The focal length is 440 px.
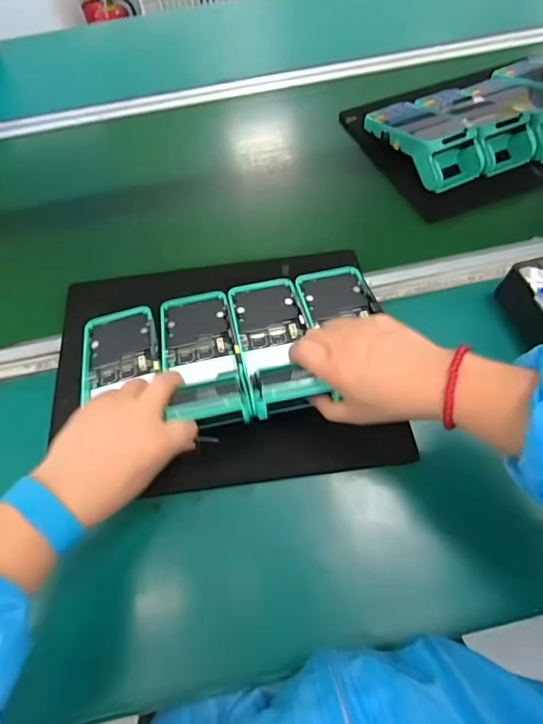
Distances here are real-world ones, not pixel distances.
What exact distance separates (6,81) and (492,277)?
106.0 cm

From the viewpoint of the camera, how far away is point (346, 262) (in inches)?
20.09

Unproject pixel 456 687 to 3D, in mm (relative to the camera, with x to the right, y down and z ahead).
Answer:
(97, 170, 272)

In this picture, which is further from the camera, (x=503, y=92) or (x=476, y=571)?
(x=503, y=92)

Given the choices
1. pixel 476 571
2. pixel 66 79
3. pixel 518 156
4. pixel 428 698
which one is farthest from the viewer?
pixel 66 79

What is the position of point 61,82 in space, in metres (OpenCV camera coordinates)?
(-0.590, -0.785, 1.078)

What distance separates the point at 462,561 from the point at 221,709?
0.23 metres

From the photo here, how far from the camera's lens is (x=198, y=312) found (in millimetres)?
469

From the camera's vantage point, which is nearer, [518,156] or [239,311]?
[239,311]

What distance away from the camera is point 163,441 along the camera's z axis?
33.7 cm

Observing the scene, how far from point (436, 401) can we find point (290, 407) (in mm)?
127

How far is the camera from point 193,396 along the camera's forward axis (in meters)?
0.35

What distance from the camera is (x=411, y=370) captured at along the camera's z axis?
324 millimetres

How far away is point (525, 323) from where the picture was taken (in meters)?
0.46

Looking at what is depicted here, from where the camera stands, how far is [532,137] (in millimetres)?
567

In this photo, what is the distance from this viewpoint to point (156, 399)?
0.35 metres

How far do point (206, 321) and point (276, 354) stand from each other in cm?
8.7

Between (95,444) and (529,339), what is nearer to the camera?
(95,444)

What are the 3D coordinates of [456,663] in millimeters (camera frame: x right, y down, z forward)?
(106, 172, 295)

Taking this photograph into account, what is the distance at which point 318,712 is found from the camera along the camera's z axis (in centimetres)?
27.0

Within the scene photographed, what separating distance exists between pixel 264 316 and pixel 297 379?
12.2 cm

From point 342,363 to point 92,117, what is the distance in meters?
0.64

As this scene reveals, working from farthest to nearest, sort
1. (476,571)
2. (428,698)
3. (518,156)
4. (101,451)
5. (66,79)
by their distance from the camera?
(66,79) → (518,156) → (476,571) → (101,451) → (428,698)
